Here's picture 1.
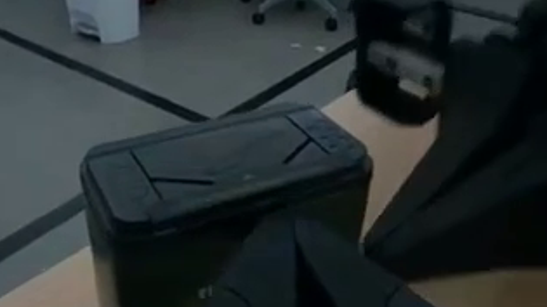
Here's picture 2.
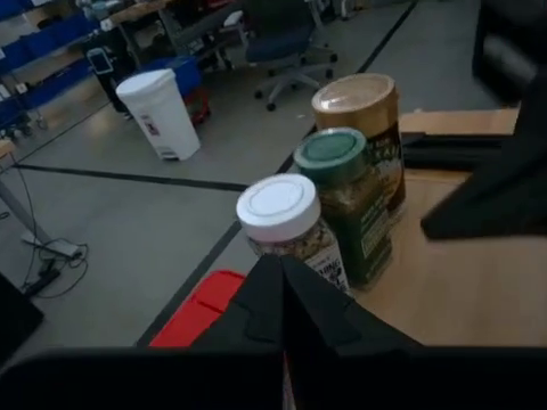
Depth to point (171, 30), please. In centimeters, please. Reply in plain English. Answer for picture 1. The camera sees point (171, 30) at a depth of 285.1 cm.
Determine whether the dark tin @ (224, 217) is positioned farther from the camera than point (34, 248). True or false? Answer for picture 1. False
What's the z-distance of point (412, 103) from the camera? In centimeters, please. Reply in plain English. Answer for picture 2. Measured from the camera, point (412, 103) is 242.0 cm away.
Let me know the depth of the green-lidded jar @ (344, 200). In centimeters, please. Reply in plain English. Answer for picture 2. The green-lidded jar @ (344, 200) is at a depth of 22.3 cm.
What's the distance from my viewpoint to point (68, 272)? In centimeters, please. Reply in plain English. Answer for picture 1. Seen from the camera, point (68, 272) lies at a depth of 21.7 cm.
